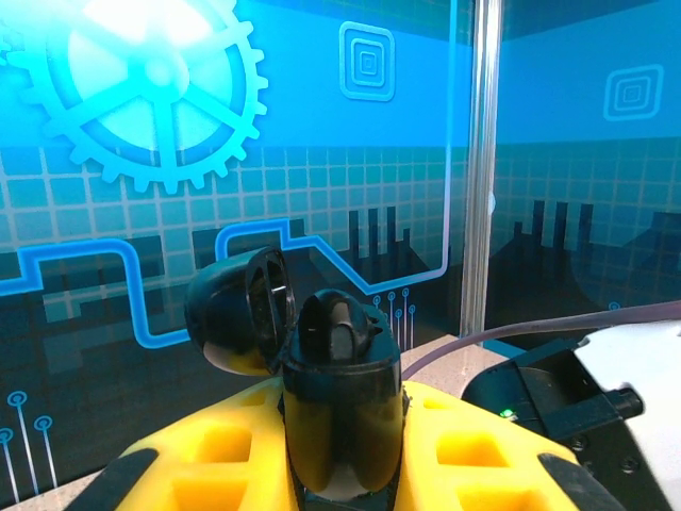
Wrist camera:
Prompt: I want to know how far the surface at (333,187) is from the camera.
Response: 0.680 meters

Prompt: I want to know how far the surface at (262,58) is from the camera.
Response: 0.577 meters

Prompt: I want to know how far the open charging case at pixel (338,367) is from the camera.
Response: 0.061 meters

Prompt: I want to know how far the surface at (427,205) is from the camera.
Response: 0.813 meters

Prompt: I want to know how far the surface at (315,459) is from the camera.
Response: 0.068 meters

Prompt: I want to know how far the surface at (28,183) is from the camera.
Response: 0.444 meters

